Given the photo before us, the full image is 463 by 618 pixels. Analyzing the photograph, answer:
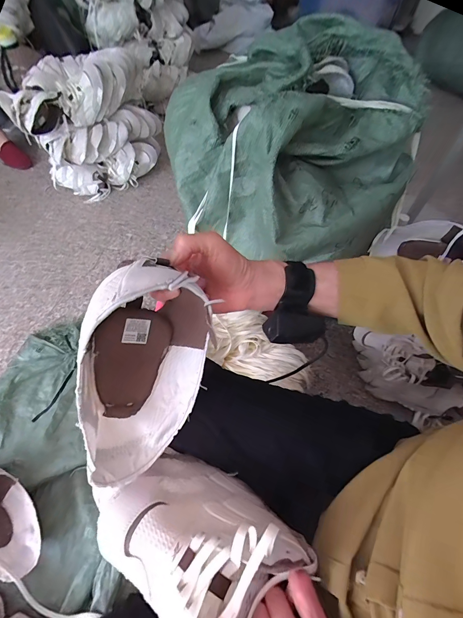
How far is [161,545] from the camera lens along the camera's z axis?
0.873 feet

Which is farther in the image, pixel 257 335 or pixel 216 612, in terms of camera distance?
pixel 257 335

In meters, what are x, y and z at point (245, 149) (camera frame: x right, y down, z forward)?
(0.024, -0.271, 0.518)

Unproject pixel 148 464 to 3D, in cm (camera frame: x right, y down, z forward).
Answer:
(-8.9, 16.6, 32.5)

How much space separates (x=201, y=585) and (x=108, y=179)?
1.267 metres

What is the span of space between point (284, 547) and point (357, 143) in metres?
0.577

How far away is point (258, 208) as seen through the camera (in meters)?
0.529

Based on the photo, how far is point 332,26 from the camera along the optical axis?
52.7cm

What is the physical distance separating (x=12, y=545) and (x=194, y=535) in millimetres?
585

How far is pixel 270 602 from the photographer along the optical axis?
276 millimetres

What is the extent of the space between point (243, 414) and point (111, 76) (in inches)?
44.24

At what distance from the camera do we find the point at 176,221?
3.798ft

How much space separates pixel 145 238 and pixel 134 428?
0.926 metres

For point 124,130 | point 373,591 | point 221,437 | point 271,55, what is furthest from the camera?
point 124,130

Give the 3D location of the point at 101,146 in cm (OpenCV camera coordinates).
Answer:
(-46.4, -57.9, 107.8)

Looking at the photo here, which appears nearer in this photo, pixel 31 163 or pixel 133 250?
pixel 133 250

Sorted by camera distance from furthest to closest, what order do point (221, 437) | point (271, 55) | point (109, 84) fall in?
point (109, 84) → point (271, 55) → point (221, 437)

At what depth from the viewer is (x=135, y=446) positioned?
0.326 meters

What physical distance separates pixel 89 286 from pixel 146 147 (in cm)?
59.0

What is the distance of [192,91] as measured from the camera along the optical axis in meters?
0.573

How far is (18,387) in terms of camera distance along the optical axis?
0.816m

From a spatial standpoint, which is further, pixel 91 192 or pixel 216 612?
pixel 91 192

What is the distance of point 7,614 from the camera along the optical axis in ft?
1.907
